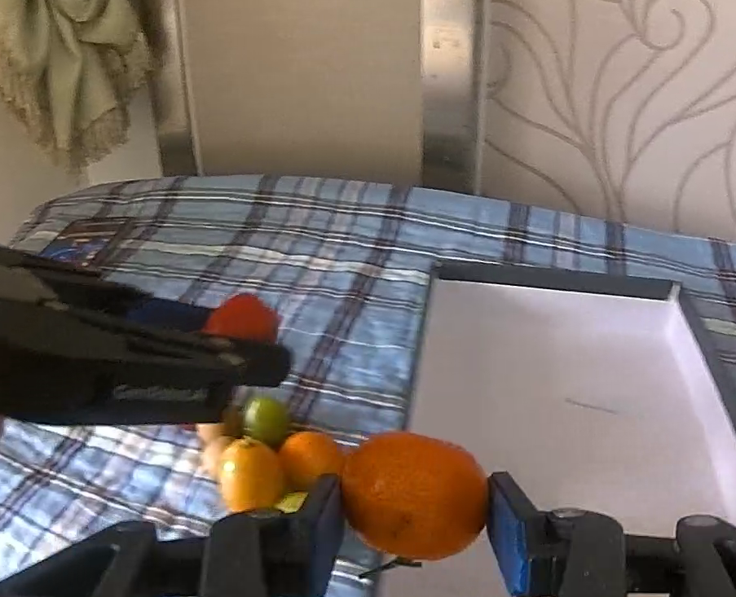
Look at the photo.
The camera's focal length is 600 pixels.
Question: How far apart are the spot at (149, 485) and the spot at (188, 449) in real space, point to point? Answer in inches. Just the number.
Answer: 1.2

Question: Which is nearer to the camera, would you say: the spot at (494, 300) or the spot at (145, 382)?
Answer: spot at (145, 382)

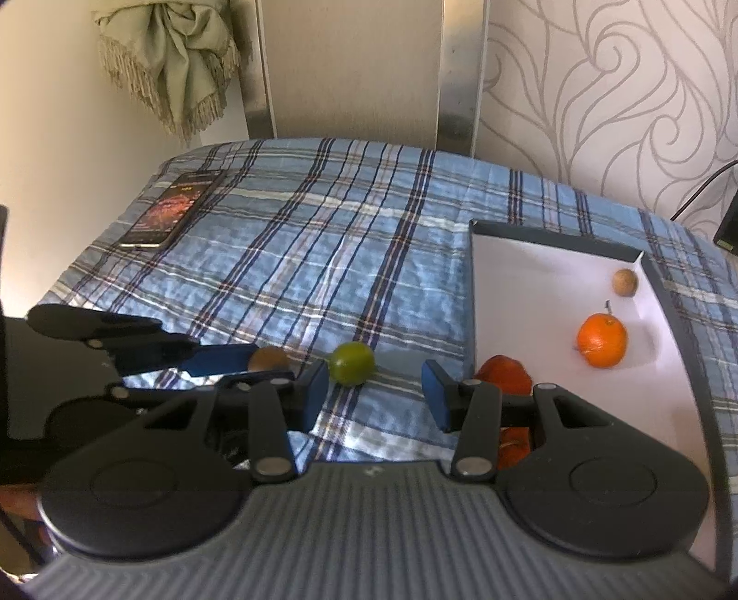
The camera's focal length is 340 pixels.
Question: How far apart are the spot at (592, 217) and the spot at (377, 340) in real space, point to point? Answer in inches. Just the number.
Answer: 11.4

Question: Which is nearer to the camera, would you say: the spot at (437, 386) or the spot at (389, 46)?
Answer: spot at (437, 386)

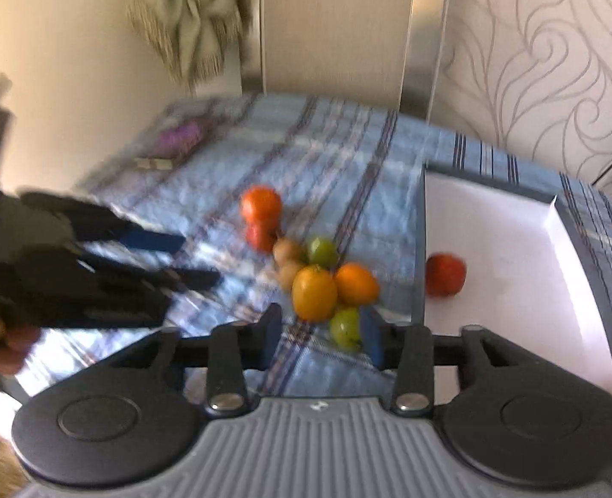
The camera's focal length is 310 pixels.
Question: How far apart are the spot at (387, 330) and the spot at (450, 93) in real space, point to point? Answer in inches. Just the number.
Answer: 22.0

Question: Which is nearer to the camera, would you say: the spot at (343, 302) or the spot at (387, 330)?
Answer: spot at (387, 330)

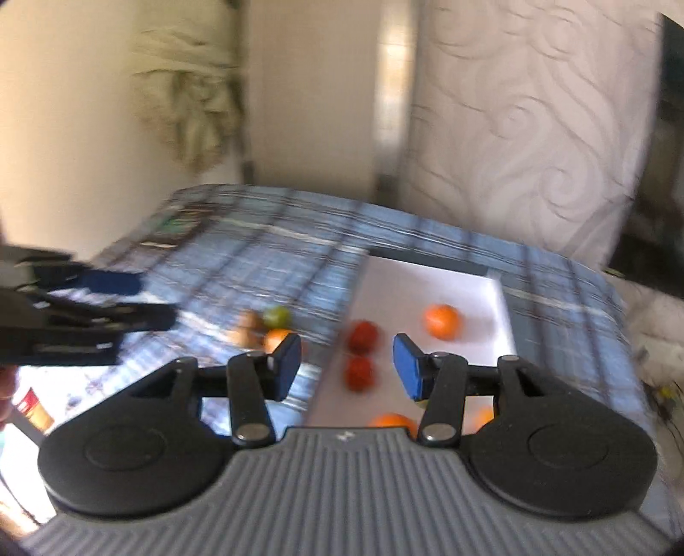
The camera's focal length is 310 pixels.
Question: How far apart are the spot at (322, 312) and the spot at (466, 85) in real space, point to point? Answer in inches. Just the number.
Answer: 18.9

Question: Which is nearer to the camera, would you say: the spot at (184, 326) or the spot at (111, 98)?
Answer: spot at (184, 326)

